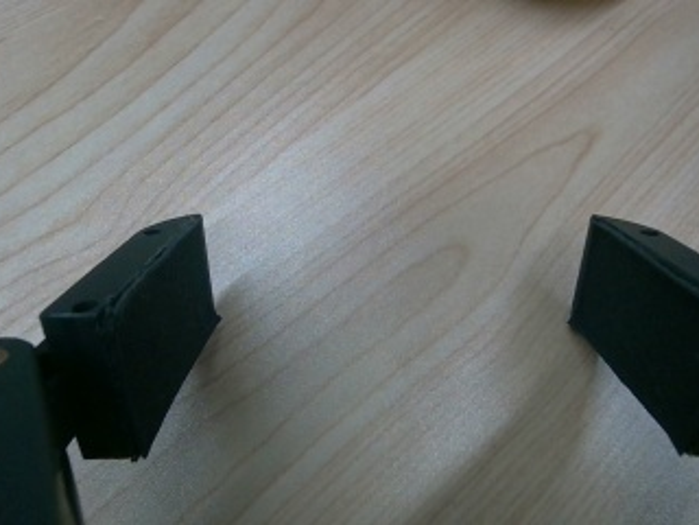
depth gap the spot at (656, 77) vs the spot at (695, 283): 6.4 cm
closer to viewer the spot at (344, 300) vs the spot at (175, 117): The spot at (344, 300)
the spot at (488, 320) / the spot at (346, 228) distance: 3.9 cm
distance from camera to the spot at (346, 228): 11.3 cm
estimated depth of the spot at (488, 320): 10.4 cm
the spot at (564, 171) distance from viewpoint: 11.9 cm
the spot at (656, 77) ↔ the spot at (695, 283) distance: 9.3 cm
